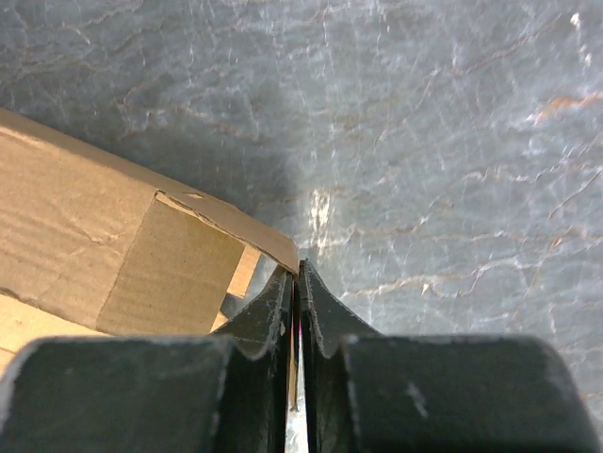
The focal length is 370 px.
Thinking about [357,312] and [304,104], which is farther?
[357,312]

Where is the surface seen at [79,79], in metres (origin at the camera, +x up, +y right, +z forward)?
(0.084, -0.126, 0.208)

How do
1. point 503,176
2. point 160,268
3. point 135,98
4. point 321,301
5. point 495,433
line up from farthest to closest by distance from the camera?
point 503,176
point 135,98
point 160,268
point 321,301
point 495,433

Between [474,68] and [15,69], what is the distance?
0.267 metres

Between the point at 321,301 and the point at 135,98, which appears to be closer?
the point at 321,301

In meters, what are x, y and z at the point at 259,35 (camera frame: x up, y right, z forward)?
(0.110, -0.023, 0.211)

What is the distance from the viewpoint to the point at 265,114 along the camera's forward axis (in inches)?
8.61

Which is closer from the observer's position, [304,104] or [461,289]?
[304,104]

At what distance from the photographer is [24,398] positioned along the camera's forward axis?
0.102ft

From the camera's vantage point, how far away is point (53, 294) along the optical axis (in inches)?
4.58

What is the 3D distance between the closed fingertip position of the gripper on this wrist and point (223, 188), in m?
0.097

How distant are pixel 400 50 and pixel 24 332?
227 millimetres

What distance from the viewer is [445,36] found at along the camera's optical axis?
218 mm

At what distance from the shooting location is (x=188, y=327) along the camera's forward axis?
0.133 meters

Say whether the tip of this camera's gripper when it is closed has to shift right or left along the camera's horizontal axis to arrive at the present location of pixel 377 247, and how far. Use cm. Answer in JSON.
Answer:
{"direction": "right", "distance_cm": 5.2}

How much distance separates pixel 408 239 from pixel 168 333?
0.162m

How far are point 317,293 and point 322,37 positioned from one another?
167 mm

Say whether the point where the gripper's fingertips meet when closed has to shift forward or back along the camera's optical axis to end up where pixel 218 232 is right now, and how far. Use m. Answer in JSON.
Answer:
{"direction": "back", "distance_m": 0.018}

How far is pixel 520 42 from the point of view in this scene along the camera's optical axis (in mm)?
222

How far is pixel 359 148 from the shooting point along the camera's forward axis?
22.6 cm

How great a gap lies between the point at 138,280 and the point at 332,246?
0.447 feet

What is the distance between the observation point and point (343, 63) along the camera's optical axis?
0.711 feet

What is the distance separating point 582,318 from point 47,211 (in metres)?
0.321

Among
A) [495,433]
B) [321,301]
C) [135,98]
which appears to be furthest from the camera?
[135,98]

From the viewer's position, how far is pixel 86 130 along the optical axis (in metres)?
0.213

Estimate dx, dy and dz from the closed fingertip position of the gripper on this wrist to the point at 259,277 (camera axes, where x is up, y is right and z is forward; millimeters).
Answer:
(-14, -23, 85)

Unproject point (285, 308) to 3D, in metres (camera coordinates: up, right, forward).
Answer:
(-0.022, -0.004, 0.102)
